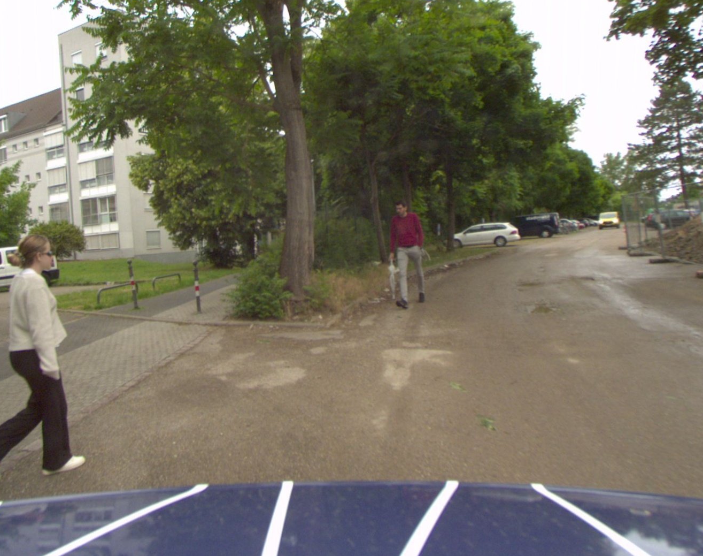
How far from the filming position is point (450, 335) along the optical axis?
7438 mm

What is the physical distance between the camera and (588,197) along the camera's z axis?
252ft

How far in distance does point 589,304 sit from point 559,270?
5765mm

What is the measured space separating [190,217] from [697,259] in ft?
61.7

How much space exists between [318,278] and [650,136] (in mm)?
67250

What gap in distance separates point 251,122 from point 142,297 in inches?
233

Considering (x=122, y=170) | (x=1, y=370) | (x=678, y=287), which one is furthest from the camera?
(x=122, y=170)

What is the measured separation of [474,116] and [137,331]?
14.3 metres

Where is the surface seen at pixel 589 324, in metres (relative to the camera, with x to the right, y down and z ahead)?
(3.38, 0.63, 7.73)

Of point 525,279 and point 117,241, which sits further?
point 117,241

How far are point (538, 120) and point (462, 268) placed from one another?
25.0 ft

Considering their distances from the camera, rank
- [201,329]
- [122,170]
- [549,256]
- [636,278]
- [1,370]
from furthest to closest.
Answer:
[122,170], [549,256], [636,278], [201,329], [1,370]

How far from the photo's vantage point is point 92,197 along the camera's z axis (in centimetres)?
3730

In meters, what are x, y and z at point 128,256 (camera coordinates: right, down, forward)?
(-17.83, -1.71, 36.39)

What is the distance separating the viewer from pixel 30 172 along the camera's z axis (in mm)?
40310

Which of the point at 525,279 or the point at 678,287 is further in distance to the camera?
the point at 525,279

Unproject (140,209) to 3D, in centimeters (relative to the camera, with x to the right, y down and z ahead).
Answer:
(-1690, -540, 3630)

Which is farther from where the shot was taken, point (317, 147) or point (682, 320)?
point (317, 147)

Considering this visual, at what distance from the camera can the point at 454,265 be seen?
1782 centimetres

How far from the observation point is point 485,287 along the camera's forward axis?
12.3 meters

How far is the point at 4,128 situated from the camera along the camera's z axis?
42810 millimetres

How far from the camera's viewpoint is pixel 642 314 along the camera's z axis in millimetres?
8407

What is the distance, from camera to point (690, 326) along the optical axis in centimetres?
737
